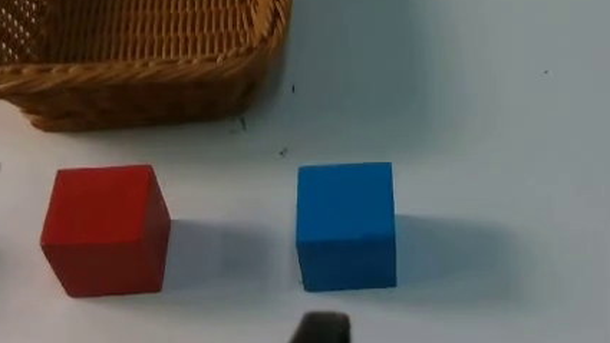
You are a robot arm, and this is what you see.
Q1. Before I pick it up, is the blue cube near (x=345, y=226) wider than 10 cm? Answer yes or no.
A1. no

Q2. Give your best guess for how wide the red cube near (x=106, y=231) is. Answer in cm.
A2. About 7.2 cm.

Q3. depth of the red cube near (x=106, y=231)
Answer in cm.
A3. About 43.7 cm from the camera.

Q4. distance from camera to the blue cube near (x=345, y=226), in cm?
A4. The camera is 43.6 cm from the blue cube near (x=345, y=226).

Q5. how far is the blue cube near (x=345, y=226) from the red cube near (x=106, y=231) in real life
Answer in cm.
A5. 11.8 cm

